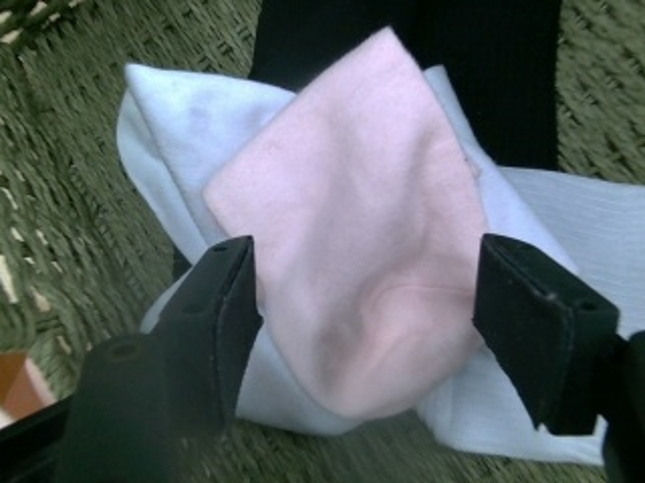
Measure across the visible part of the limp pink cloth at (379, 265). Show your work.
Physical span ≈ 9.6 cm
Endpoints: (292, 103), (440, 378)
Span in pixels = √((440 - 292)² + (378 - 103)²) = 312 px
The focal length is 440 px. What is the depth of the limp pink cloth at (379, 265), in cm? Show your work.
Distance = focal length · physical span / span in pixels = 440 · 9.6 / 312 = 13.5 cm
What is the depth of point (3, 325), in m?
0.11
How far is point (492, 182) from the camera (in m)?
0.14
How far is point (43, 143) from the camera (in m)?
0.18
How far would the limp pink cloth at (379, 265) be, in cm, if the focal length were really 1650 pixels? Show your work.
Distance = focal length · physical span / span in pixels = 1650 · 9.6 / 312 = 50.8 cm
